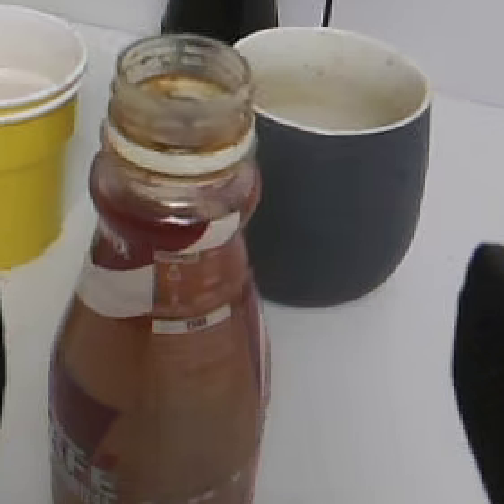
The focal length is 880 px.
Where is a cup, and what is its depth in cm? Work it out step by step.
Pixel: (341, 99)
Opposite edges: (332, 28), (345, 302)
Span in the image = √((345 - 332)² + (302 - 28)²) = 274 px
Actual span ≈ 10.7 cm
Distance = focal length · actual span / span in the image = 880 · 10.7 / 274 = 34.4 cm
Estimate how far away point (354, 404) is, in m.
0.30
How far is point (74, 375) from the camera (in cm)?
20.0
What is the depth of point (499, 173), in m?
0.42
